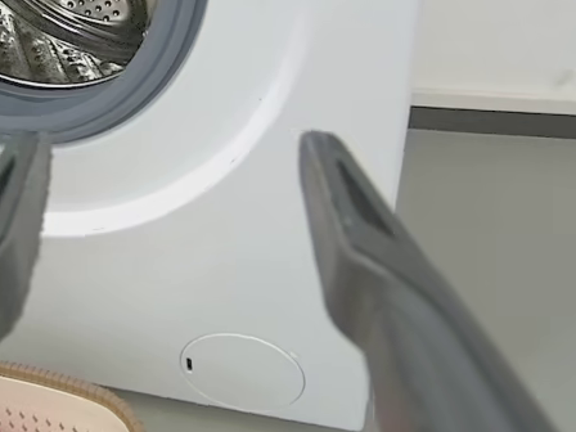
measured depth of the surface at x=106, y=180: 20 inches
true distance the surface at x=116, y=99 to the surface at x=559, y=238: 27 inches
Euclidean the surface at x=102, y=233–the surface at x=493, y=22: 29 inches
